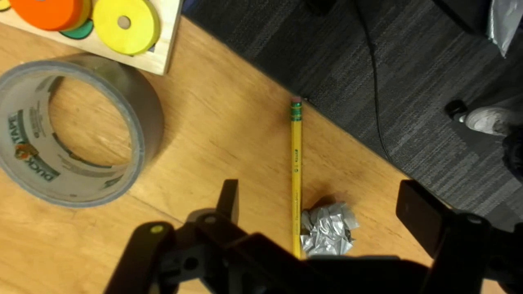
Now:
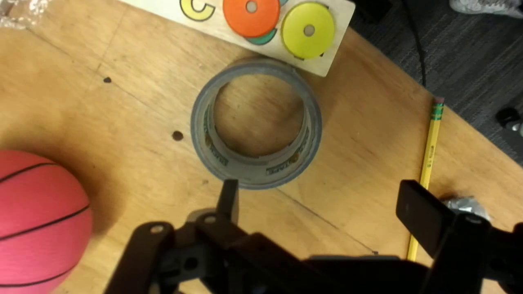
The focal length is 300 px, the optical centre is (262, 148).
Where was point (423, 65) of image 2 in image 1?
[374, 58]
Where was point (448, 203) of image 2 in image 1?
[320, 210]
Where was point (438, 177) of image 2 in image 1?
[311, 182]
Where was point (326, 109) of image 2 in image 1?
[178, 111]
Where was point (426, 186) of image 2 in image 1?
[298, 191]
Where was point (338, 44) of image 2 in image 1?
[168, 38]
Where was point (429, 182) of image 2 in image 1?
[301, 187]
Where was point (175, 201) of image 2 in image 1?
[27, 217]
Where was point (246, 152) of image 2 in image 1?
[97, 160]
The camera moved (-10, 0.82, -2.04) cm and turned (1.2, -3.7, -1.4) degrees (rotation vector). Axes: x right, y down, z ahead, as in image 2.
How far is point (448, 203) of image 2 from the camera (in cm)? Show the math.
Match in image 1: (320, 210)
Lens distortion: small
Without the rotation = (320, 210) rotated by (-1.2, 3.7, 1.4) degrees = (339, 219)
Shift in x = 339 - 448 = -109 px
Pixels from centre = 339 - 262 = 77 px
Depth = (focal length * move right - pixels from centre * move ahead) / shift = (300 * (-10) - 77 * (-2.04)) / (-109) = (-3000 - (-157.08)) / (-109) = -2842.92 / (-109) = 26.1 cm
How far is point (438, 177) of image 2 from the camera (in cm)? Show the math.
Match in image 1: (311, 182)
Lens distortion: small
Without the rotation = (311, 182) rotated by (-1.2, 3.7, 1.4) degrees = (330, 190)
Shift in x = 330 - 438 = -108 px
Pixels from centre = 330 - 262 = 68 px
Depth = (focal length * move right - pixels from centre * move ahead) / shift = (300 * (-10) - 68 * (-2.04)) / (-108) = (-3000 - (-138.72)) / (-108) = -2861.28 / (-108) = 26.5 cm
